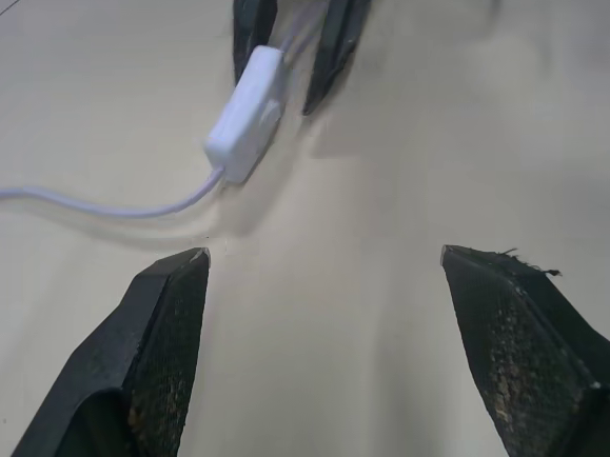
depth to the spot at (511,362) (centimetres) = 7.3
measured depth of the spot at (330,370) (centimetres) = 14.3
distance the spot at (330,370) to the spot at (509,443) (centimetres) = 7.5
